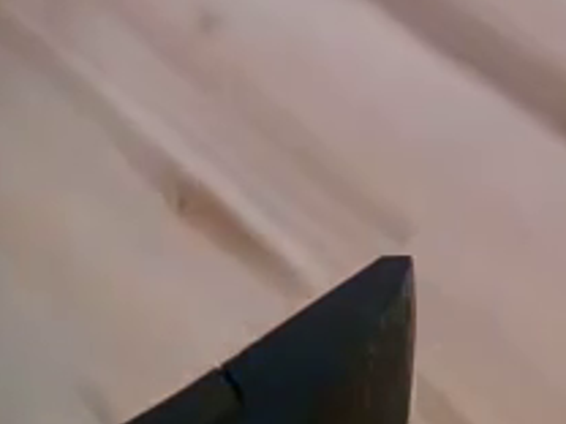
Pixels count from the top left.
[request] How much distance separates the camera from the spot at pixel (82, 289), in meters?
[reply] It's 0.373 m away.
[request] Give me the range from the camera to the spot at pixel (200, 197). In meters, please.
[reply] The depth is 0.325 m.
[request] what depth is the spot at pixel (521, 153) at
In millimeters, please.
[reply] 239 mm or so.
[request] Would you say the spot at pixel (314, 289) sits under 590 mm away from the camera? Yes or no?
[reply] yes
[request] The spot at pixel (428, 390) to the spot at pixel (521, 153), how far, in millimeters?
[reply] About 80 mm.
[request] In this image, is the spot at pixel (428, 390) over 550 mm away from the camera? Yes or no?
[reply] no
